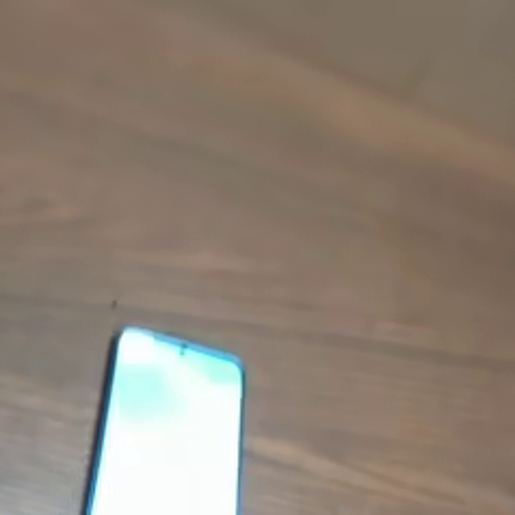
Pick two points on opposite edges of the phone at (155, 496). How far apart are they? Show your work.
True size ≈ 7.5 cm
Opposite edges: (90, 487), (238, 509)
Apparent size = √((238 − 90)² + (509 − 487)²) = 150 px
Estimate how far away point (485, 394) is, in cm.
47.4
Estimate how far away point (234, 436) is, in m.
0.371
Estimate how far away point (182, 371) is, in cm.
37.9
